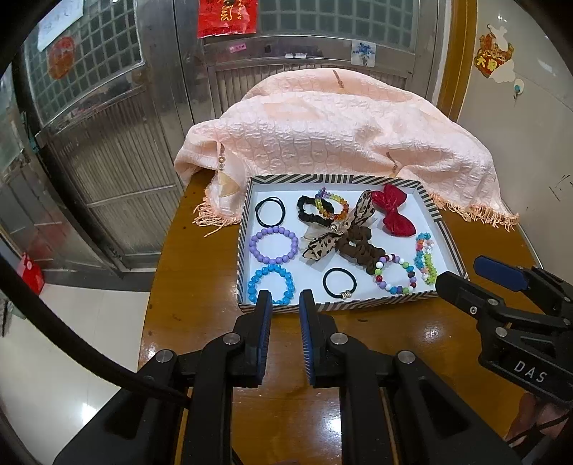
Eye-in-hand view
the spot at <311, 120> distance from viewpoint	35.3 cm
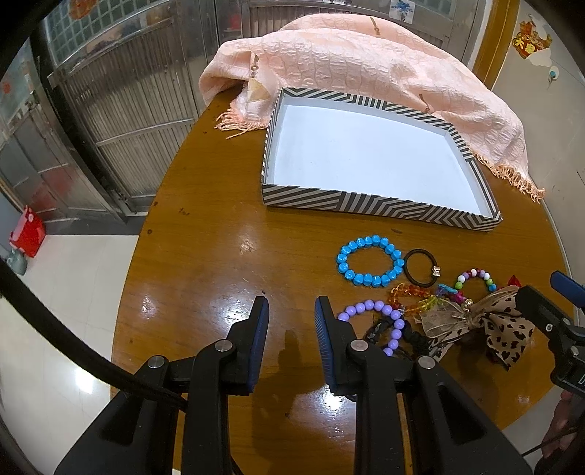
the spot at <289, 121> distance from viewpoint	30.9 cm
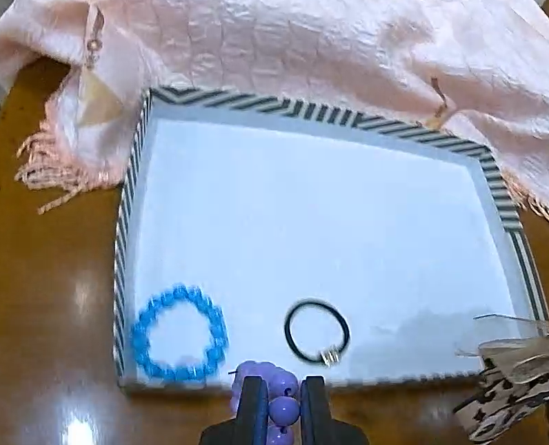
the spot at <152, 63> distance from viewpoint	34.4 cm
